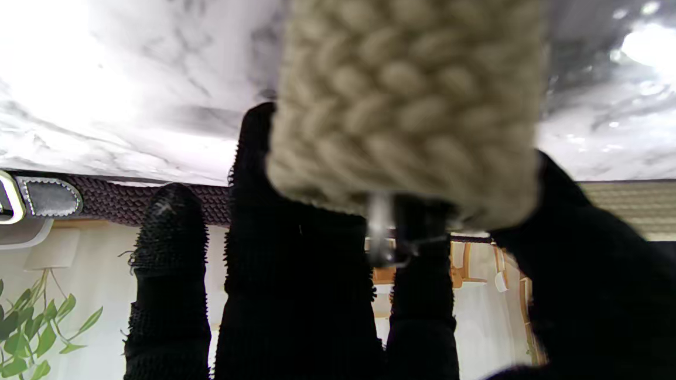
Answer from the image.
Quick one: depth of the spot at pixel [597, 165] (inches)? 5.8
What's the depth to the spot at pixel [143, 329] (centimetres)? 9.2
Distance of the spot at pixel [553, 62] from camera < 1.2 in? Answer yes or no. No.
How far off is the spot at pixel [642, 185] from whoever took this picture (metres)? 0.169
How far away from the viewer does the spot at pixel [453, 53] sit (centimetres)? 5.0
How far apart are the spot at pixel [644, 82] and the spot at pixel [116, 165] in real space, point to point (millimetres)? 218
